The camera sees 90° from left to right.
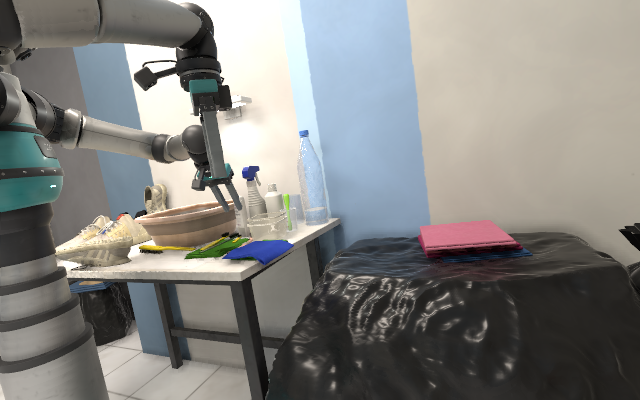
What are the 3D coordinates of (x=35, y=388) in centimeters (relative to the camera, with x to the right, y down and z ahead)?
(-53.7, 35.6, 60.6)

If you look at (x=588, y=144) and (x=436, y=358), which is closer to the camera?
(x=436, y=358)

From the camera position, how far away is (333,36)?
3.670 feet

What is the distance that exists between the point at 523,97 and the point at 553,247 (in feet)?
1.422

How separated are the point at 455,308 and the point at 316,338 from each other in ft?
1.090

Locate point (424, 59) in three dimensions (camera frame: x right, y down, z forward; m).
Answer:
(0.331, -0.445, 1.018)

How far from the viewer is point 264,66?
1.243 m

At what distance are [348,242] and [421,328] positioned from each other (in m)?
0.569

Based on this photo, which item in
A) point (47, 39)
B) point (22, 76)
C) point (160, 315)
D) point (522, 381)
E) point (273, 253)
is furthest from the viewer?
point (22, 76)

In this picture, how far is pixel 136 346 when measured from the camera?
1948 mm

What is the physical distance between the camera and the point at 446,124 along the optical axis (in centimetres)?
102.5

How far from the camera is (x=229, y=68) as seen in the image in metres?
1.306

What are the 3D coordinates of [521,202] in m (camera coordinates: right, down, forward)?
(0.615, 0.008, 0.979)

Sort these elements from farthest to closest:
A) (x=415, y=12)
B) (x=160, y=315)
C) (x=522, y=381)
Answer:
(x=160, y=315) → (x=415, y=12) → (x=522, y=381)

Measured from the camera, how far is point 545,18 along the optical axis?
882 millimetres

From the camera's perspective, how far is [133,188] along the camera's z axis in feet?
5.431

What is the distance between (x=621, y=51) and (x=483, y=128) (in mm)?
359

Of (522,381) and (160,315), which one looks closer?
(522,381)

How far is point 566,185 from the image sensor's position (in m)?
0.927

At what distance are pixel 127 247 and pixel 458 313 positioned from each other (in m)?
0.950

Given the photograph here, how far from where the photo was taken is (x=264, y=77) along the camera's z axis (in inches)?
49.25

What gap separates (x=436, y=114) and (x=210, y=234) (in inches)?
33.35

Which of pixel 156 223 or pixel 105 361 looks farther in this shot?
pixel 105 361
